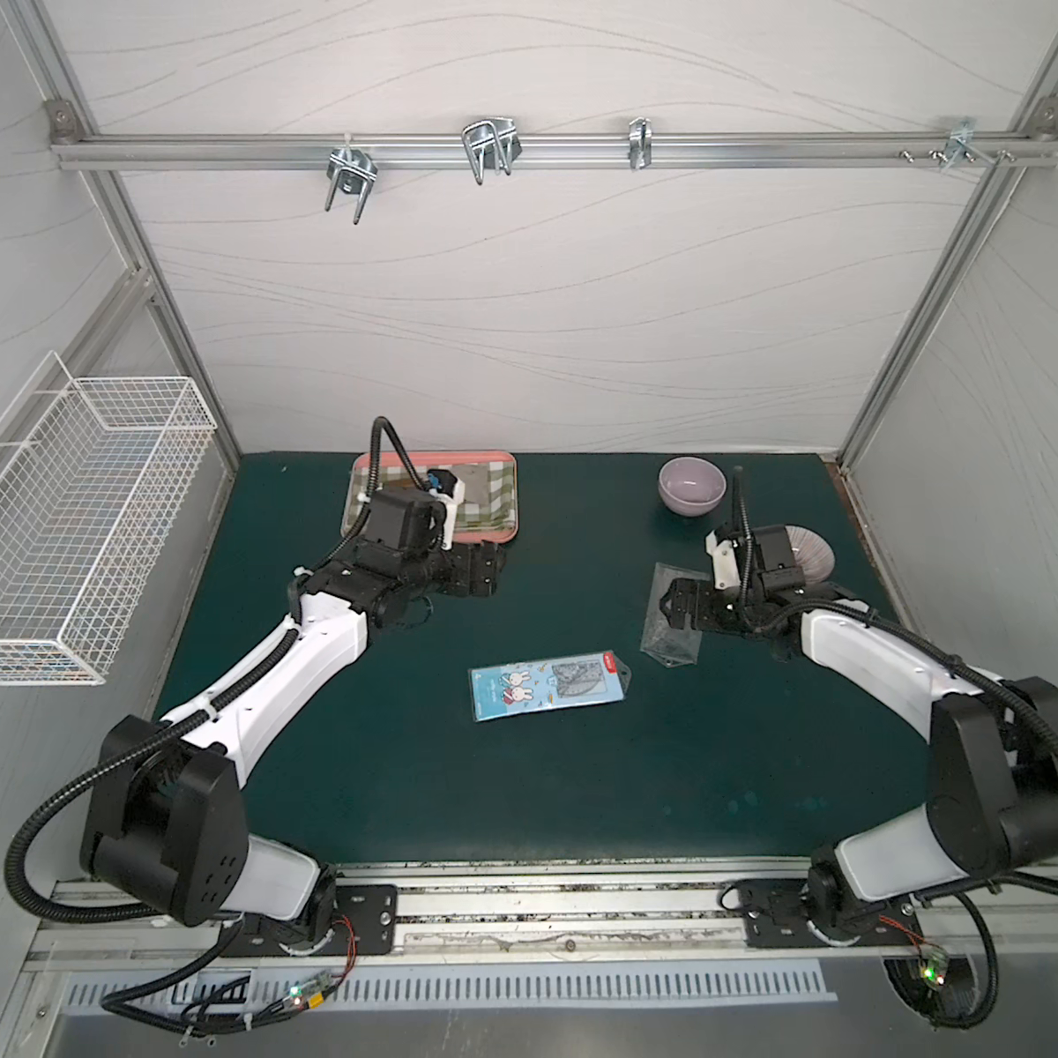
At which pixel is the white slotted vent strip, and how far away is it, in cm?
(345, 986), 71.3 cm
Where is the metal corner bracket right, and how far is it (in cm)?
(962, 134), 77.8 cm
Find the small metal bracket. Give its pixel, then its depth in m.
(640, 152), 0.794 m
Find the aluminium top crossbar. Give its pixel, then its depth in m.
(68, 150), 0.781 m
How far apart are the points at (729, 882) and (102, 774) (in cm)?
70.0
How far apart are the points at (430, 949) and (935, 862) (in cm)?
53.4
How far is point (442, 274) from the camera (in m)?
0.988
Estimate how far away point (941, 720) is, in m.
0.467
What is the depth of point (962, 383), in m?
0.969
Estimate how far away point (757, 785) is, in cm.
86.5
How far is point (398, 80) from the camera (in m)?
0.782
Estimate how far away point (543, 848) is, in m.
0.803
